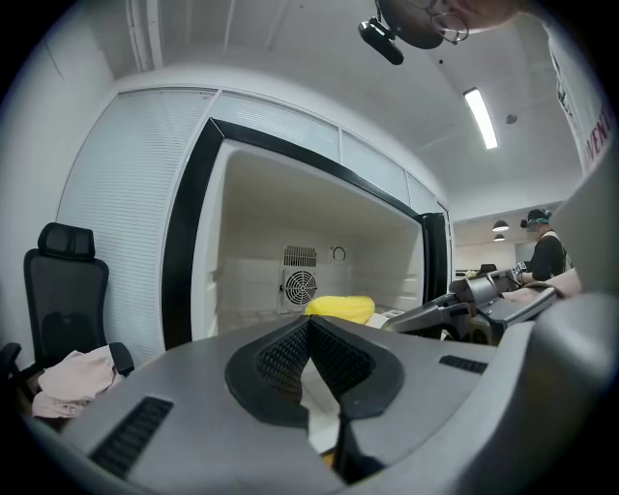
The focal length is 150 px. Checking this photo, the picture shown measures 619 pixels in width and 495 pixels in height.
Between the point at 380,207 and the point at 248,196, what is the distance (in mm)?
181

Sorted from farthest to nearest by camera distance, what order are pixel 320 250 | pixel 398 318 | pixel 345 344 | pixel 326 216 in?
pixel 320 250
pixel 326 216
pixel 398 318
pixel 345 344

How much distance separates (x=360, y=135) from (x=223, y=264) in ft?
5.490

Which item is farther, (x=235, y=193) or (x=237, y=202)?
(x=237, y=202)

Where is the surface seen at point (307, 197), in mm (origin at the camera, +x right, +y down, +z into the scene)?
(-3, -60, 178)

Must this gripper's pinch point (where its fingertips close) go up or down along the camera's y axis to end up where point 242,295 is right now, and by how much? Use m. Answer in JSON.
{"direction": "down", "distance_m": 0.046}

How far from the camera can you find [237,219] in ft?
0.864

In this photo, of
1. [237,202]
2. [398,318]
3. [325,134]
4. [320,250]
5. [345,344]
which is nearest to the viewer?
[345,344]

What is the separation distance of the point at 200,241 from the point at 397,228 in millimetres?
327

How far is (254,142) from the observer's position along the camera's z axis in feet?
0.345

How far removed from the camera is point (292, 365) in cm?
8.0

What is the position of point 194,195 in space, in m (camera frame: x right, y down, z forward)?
(-0.078, -0.034, 0.082)

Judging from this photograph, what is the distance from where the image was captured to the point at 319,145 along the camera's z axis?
100.9cm

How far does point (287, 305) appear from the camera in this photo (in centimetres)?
31.0

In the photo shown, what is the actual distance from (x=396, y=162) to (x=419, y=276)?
1841mm

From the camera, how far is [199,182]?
8.4 cm

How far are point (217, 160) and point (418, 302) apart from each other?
38.0 centimetres

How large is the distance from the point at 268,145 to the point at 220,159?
0.044m

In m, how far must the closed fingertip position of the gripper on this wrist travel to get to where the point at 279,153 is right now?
0.141

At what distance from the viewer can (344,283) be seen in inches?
15.83

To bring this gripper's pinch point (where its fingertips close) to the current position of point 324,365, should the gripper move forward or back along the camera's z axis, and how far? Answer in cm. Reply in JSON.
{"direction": "back", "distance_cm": 2.5}

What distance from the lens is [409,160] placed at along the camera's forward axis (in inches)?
66.47

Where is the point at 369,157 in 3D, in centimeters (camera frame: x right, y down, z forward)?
(60.6, -88.5, 126.7)

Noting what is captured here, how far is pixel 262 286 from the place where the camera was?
0.290 m

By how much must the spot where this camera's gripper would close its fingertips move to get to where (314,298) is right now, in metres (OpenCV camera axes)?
(0.006, 0.077, 0.235)

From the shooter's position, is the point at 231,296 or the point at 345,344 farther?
the point at 231,296

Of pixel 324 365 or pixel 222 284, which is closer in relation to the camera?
pixel 324 365
